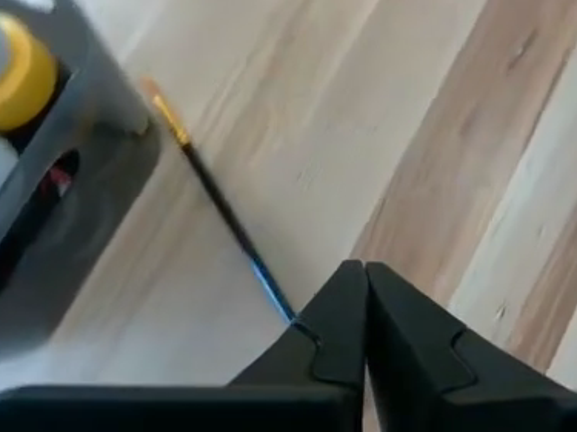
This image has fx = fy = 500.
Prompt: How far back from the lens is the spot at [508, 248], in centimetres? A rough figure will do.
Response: I'd say 20 cm.

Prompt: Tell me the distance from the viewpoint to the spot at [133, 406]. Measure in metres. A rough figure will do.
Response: The spot at [133, 406] sits about 0.04 m away.

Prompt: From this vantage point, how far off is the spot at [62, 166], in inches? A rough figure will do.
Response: Its depth is about 6 in.

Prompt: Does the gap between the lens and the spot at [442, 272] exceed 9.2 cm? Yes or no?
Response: Yes.

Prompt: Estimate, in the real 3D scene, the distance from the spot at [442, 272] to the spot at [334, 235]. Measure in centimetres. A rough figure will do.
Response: roughly 5 cm

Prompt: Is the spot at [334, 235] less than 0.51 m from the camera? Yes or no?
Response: Yes.

